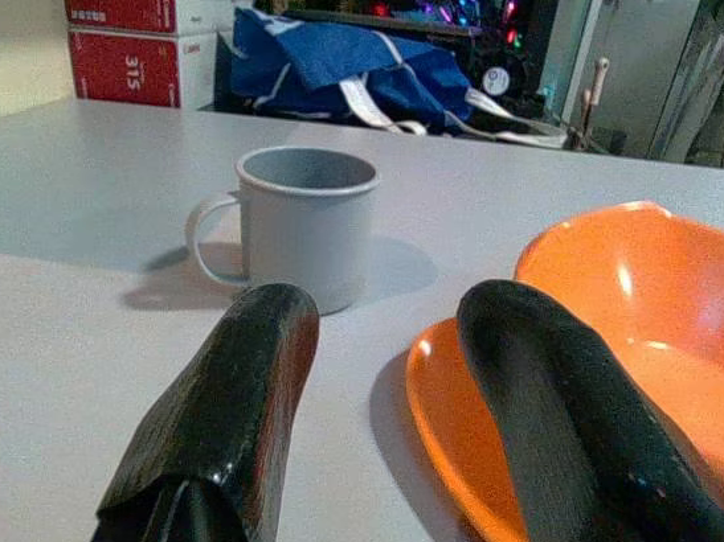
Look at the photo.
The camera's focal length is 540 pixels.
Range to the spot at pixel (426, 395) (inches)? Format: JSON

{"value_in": 9.3}

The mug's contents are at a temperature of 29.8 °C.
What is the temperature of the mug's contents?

The mug's contents are at 29.8 °C.

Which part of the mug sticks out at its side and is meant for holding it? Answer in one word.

Handle

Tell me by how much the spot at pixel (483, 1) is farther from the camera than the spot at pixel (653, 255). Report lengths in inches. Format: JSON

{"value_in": 29.2}

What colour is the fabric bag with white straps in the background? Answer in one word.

Blue

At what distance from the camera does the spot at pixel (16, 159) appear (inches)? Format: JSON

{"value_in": 19.6}

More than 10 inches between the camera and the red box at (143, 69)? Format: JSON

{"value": true}

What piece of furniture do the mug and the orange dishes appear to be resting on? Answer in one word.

Table

